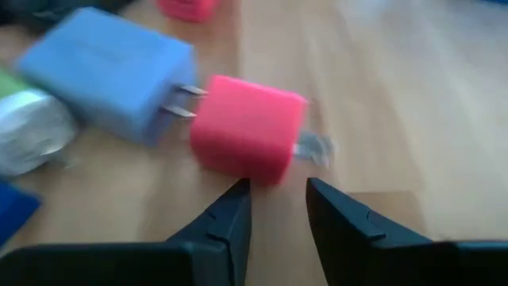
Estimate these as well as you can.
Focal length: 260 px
Could the fingertips reach the lavender-blue plug block at (111, 75) by traveling at most 4.3 inches in a straight line? True or false?

true

The gripper should line up with the pink plug block at (248, 126). Does that mean moving down or up in the image?

up

If we want the gripper closer to the pink plug block at (248, 126), do we nudge it right or left?

left

